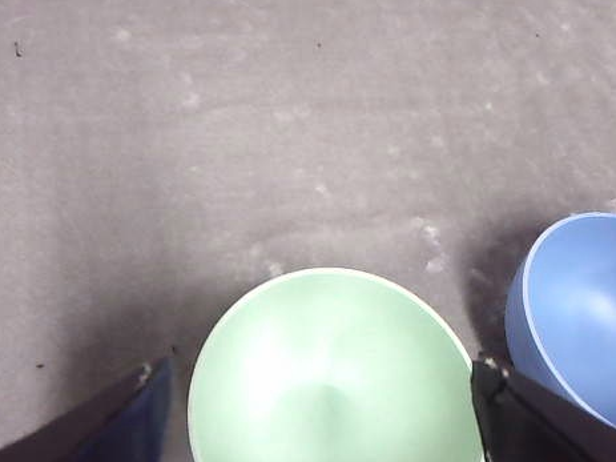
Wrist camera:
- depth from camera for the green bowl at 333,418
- about 35.7 centimeters
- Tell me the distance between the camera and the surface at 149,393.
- about 11.4 centimeters
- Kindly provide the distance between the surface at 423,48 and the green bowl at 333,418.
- about 35.7 centimeters
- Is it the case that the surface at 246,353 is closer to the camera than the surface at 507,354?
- yes
